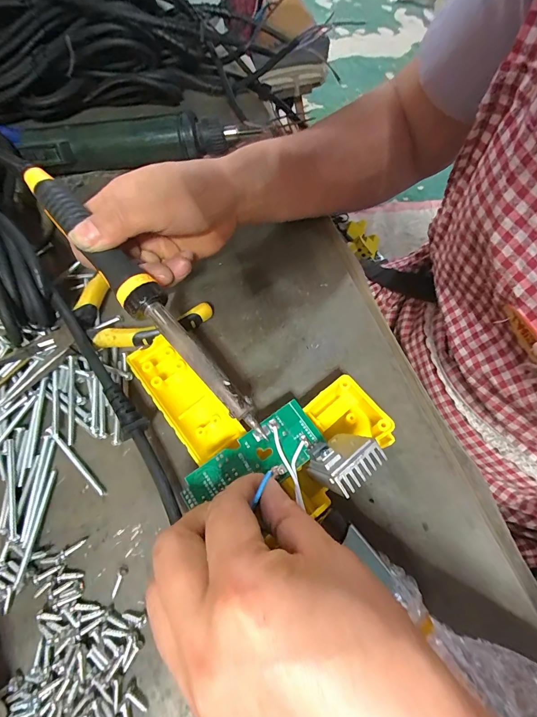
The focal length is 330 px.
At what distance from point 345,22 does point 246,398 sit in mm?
2685

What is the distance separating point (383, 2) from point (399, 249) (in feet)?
6.189

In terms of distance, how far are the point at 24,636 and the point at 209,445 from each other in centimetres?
13.7

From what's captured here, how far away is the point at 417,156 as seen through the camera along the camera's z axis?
294 mm

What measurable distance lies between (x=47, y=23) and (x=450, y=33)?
38.1 cm

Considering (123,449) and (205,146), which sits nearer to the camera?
(123,449)

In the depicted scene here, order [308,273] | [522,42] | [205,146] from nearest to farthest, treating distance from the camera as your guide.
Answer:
1. [522,42]
2. [308,273]
3. [205,146]

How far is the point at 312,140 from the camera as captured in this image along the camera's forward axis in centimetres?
25.8

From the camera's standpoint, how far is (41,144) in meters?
0.323

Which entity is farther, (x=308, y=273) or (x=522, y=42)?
(x=308, y=273)

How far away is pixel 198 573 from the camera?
0.405 ft

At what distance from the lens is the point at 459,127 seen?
0.897 feet

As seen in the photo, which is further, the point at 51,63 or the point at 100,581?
the point at 51,63

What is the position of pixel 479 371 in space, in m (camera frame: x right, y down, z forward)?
(0.152, 0.009, 0.230)

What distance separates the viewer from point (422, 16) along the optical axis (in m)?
1.882

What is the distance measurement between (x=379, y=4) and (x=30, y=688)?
9.919ft

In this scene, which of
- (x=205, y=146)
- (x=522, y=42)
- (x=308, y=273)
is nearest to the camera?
(x=522, y=42)

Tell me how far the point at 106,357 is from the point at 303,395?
14.8cm

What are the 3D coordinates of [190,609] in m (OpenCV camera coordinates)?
(-0.026, 0.083, 0.113)

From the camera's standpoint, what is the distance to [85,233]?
7.51 inches

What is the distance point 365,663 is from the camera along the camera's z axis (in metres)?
0.093

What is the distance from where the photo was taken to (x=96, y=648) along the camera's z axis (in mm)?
180

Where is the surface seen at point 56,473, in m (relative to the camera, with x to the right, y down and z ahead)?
(-0.137, 0.074, 0.221)
